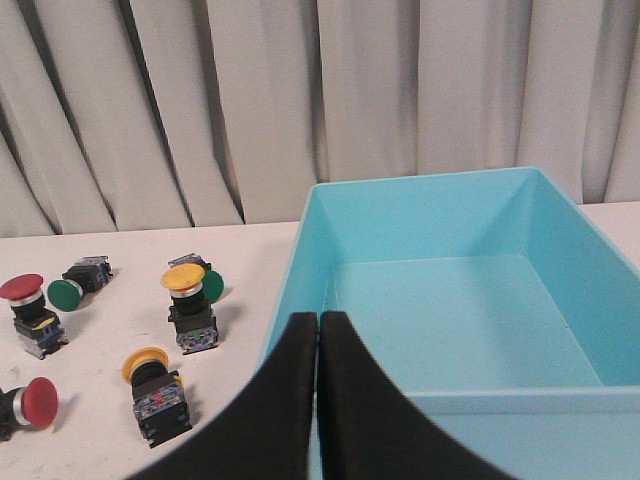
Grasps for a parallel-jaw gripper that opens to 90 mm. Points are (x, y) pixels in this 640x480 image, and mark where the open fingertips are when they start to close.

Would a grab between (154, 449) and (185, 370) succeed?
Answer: Yes

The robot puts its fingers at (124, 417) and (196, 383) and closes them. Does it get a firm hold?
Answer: Yes

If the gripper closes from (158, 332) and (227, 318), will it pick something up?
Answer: No

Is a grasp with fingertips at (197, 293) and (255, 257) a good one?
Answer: No

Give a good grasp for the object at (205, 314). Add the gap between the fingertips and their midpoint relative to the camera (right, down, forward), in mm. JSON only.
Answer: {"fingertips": [[157, 312], [221, 292]], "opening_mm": 59, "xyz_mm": [-118, 68, 458]}

